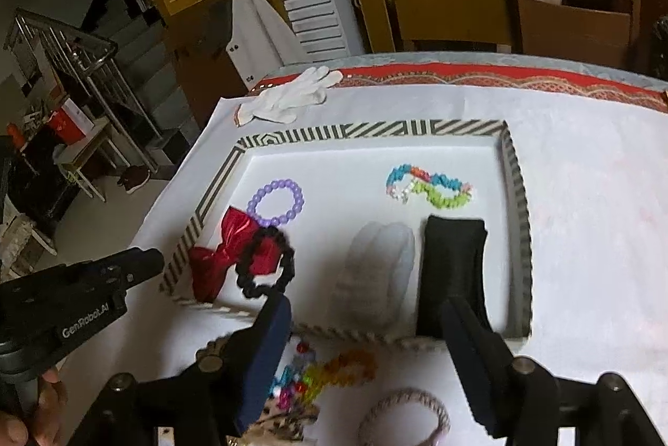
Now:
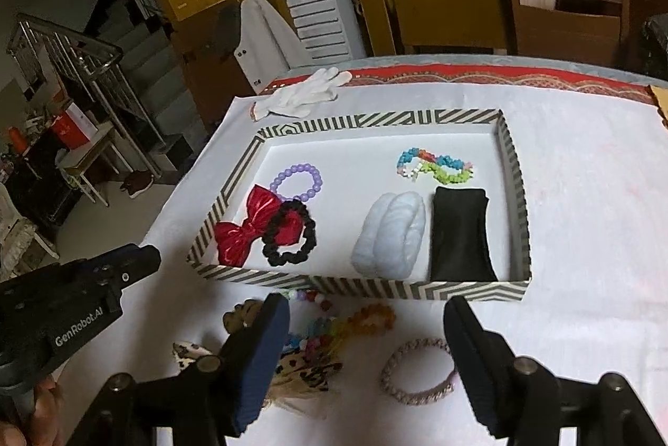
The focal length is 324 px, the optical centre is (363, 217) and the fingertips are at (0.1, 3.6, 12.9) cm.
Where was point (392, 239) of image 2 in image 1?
[376, 277]
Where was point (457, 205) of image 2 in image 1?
[451, 238]
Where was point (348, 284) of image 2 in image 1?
[326, 327]
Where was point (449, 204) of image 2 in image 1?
[442, 236]
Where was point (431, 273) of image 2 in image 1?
[418, 321]
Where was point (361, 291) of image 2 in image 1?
[340, 335]
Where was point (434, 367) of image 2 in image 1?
[415, 425]
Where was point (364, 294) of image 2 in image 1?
[344, 338]
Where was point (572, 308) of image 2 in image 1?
[574, 359]
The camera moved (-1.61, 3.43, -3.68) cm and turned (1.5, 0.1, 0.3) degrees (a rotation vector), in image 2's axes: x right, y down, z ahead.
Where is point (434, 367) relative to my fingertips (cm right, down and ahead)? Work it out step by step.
In image 1: (415, 425)
Lens distortion: too large to triangulate
Estimated depth ≈ 22.4 cm
Right of the camera ≈ 5.4 cm
Down from the camera ≈ 11.4 cm
Offset = (right, down, depth) - fingertips = (5.4, 11.4, 22.4) - (0.1, 3.6, 12.9) = (5.3, 7.8, 9.5) cm
Between the fingers? no
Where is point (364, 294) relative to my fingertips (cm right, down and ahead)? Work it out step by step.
In image 1: (344, 338)
Lens distortion: too large to triangulate
Estimated depth ≈ 26.9 cm
Right of the camera = (x - centre x) × depth / focal length = (364 - 363) × 26.9 / 324 = 0.1 cm
Down from the camera = (y - centre y) × depth / focal length = (294 - 217) × 26.9 / 324 = 6.4 cm
Offset = (right, down, depth) - fingertips = (0.1, 6.4, 26.9) - (0.1, 3.6, 12.9) = (0.0, 2.8, 14.0) cm
Between the fingers? no
